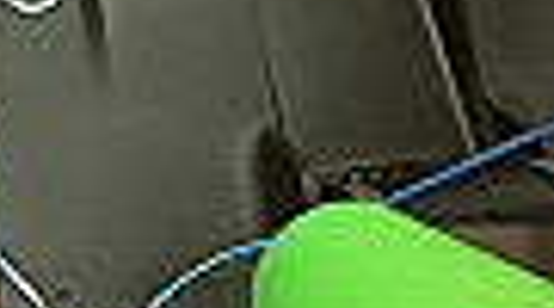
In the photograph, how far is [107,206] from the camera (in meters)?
0.39

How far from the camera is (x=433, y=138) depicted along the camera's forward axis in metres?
0.53

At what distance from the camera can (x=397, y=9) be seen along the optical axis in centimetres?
54.7

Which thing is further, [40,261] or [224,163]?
[224,163]

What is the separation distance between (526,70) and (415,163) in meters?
0.13

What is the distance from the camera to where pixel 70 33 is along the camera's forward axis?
40.2cm

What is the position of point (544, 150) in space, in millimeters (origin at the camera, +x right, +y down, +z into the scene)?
(223, -1, 520)

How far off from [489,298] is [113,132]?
327 mm

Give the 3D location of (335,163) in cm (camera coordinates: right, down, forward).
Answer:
(4.7, 0.8, 48.7)

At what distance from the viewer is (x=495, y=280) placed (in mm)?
129

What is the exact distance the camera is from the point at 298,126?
485mm

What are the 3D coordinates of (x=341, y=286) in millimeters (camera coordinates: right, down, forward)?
(15, 32, 138)

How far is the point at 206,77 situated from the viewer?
1.417ft

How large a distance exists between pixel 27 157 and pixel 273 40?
0.23 metres

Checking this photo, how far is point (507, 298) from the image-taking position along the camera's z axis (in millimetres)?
119

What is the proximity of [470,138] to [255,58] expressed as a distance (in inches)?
8.38

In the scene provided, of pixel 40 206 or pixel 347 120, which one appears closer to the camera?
pixel 40 206

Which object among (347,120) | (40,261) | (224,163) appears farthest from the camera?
(347,120)

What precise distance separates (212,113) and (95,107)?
0.09m

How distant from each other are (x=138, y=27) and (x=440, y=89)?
0.918ft

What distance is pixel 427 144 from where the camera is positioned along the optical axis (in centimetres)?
52.3

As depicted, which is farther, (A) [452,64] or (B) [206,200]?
(A) [452,64]

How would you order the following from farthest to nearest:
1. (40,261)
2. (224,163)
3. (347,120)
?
(347,120)
(224,163)
(40,261)
